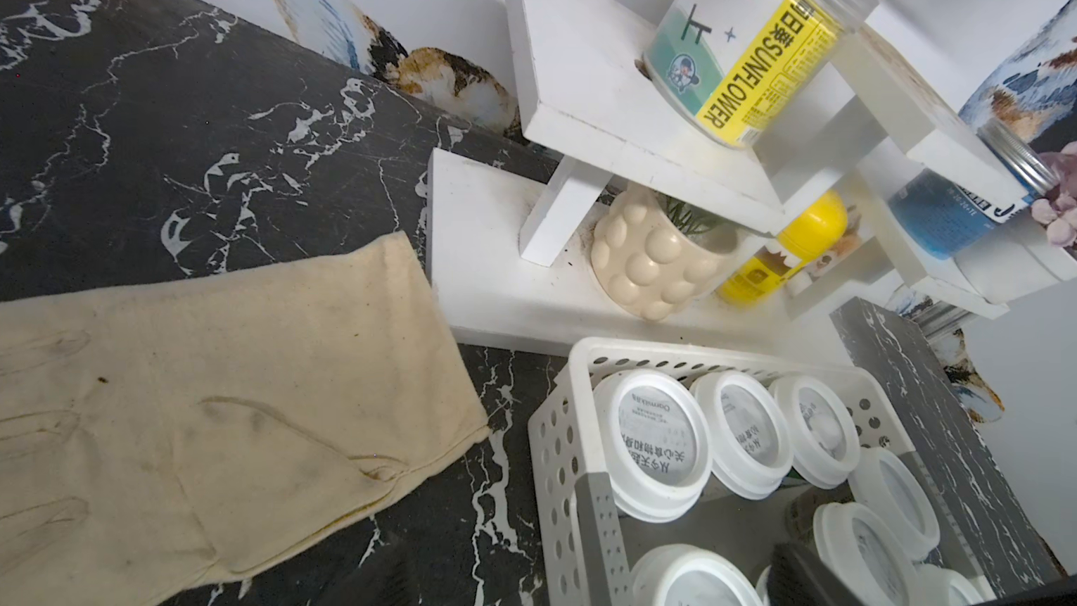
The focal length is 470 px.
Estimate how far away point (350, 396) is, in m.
0.229
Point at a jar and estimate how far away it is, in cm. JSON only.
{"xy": [767, 1], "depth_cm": 21.2}
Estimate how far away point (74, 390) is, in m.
0.176
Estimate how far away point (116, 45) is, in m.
0.281
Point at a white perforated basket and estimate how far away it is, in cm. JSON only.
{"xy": [565, 432], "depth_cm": 25.1}
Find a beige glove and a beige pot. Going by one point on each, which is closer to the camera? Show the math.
Beige glove: pixel (171, 429), depth: about 18.7 cm
Beige pot: pixel (650, 265), depth: about 33.6 cm
Comparison: 18.7 < 33.6
Closer: beige glove
